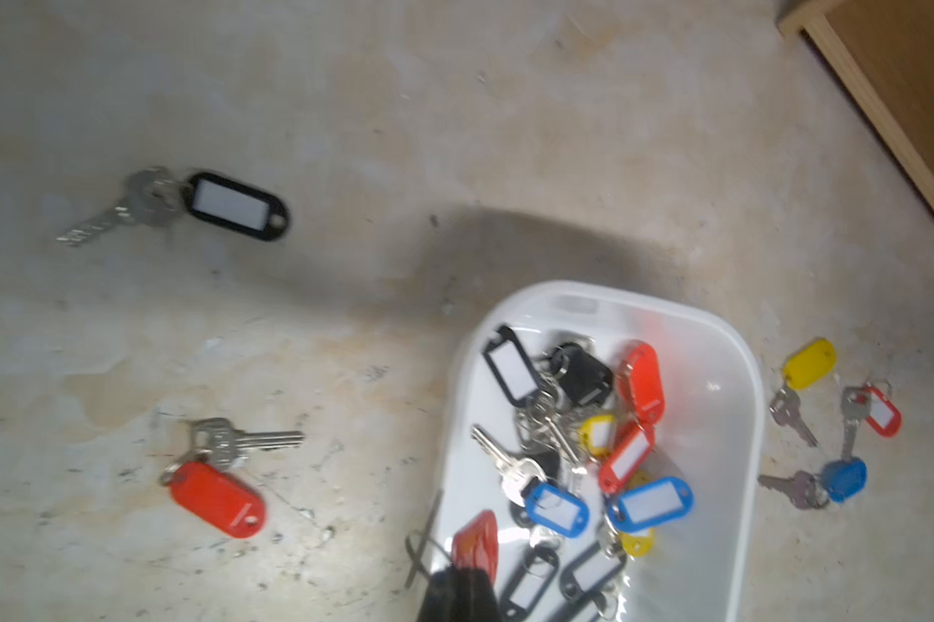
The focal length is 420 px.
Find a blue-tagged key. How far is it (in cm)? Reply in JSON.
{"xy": [658, 502], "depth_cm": 25.1}
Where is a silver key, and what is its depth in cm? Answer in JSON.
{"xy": [787, 405], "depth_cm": 30.2}
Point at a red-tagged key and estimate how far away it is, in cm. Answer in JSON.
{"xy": [207, 492], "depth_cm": 20.4}
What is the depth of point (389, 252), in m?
0.225
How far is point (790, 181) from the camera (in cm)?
29.6
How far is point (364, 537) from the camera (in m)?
0.228
